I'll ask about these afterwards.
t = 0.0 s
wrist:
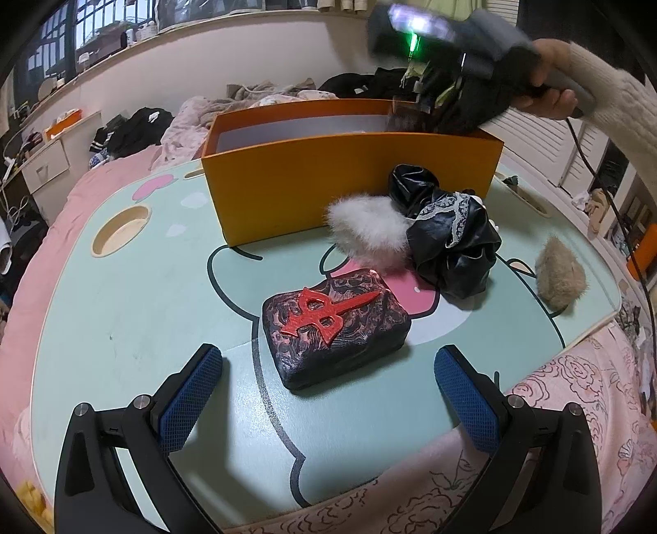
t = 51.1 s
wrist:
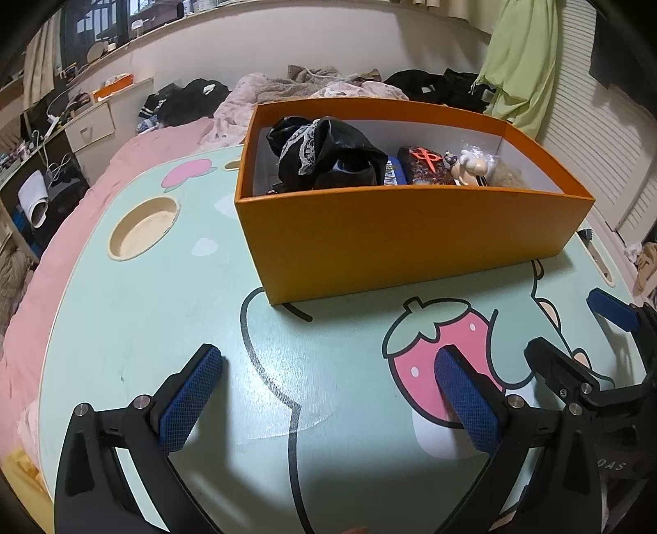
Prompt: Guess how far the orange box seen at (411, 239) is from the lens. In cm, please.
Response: 10.3 centimetres

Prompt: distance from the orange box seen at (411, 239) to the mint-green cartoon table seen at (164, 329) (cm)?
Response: 13.6 centimetres

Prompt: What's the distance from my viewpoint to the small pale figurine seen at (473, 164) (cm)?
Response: 15.1 centimetres

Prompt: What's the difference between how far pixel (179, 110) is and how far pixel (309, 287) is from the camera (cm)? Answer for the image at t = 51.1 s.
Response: 66.1 centimetres

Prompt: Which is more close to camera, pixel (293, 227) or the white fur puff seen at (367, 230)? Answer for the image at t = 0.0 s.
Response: the white fur puff seen at (367, 230)

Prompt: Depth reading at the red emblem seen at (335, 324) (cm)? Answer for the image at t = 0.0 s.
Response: 10.3 centimetres

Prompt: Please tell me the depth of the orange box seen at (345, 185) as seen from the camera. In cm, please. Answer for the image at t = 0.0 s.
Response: 16.2 centimetres

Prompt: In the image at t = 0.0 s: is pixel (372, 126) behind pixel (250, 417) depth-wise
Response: yes

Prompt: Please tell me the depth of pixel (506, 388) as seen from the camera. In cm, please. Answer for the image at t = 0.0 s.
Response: 10.0 centimetres

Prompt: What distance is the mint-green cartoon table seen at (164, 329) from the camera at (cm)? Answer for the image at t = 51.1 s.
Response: 11.8 centimetres

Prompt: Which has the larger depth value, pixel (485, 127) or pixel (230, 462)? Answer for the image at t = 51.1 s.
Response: pixel (485, 127)

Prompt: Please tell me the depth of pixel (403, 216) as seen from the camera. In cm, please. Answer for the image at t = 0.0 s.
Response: 15.0 centimetres

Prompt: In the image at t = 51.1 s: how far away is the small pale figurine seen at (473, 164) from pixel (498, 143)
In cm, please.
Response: 8.4 centimetres

